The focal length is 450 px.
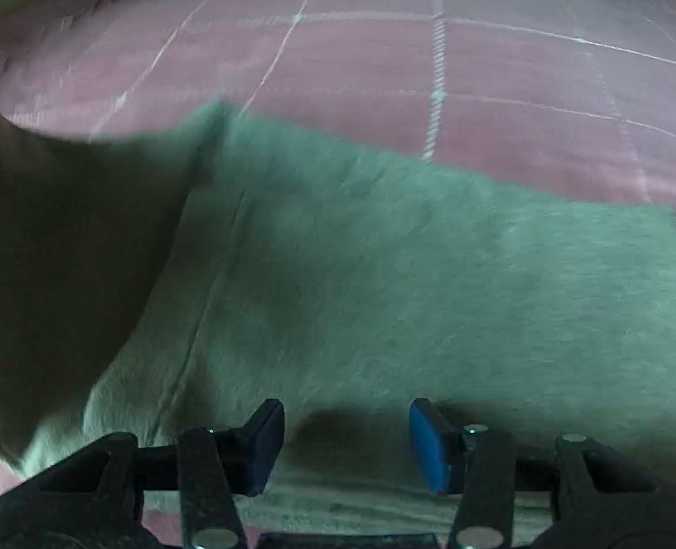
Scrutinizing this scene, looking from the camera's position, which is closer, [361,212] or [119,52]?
[361,212]

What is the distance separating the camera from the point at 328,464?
0.154 meters

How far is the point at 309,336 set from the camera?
0.616 ft

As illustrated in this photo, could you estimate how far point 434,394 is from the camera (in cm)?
16.6

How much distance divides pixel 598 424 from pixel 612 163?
198 mm

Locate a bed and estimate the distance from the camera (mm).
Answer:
(542, 64), 348 mm

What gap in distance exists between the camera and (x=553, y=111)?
0.302 meters

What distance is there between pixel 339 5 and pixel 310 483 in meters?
0.481

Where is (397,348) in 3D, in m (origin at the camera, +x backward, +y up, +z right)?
(-0.181, -0.030, 0.024)

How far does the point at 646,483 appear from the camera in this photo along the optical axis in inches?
2.44

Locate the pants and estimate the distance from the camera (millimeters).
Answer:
(421, 288), 201 millimeters

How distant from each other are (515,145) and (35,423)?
312 mm

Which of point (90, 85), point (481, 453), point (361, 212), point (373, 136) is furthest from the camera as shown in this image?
point (90, 85)

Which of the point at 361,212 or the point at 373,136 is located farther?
the point at 373,136

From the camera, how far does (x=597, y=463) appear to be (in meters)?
0.074

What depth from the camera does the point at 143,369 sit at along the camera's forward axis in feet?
0.588

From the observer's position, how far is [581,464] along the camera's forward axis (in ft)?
0.237

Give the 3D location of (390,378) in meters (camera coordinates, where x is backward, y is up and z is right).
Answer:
(-0.173, -0.041, 0.021)

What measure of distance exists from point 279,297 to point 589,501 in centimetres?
15.9
